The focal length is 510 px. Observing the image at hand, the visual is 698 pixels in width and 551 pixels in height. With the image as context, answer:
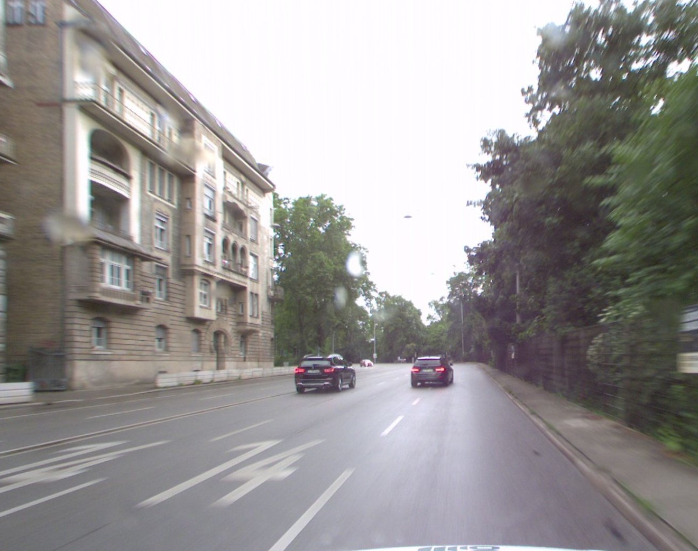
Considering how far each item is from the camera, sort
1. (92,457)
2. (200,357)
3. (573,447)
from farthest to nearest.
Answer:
(200,357) > (92,457) > (573,447)

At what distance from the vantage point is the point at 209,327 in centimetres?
4208

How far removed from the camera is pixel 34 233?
30302 millimetres

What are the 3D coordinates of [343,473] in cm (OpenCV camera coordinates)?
(-4, 255, 655)

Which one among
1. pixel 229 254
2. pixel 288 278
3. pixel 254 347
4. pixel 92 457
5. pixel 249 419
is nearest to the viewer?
pixel 92 457

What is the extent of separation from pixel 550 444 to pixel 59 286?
2801 centimetres

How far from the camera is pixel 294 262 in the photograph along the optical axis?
224 ft

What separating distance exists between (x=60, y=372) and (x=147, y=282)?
818 centimetres

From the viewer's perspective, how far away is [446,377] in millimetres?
22800

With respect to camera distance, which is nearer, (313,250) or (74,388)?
(74,388)

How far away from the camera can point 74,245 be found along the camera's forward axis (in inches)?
1171

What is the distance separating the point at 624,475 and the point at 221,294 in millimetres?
41966

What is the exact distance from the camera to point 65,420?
1524 cm

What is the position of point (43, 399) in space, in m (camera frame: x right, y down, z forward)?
(-12.61, 5.41, 24.33)

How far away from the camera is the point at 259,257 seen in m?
50.4

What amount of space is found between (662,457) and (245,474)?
528 cm

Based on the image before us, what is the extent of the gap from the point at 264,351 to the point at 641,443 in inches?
1880

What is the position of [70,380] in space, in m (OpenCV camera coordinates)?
(-13.59, 5.45, 28.64)

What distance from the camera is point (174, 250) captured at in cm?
3870

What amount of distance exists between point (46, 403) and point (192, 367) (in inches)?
661

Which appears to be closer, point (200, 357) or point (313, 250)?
point (200, 357)

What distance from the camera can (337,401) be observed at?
1689 centimetres

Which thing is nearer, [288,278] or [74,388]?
[74,388]
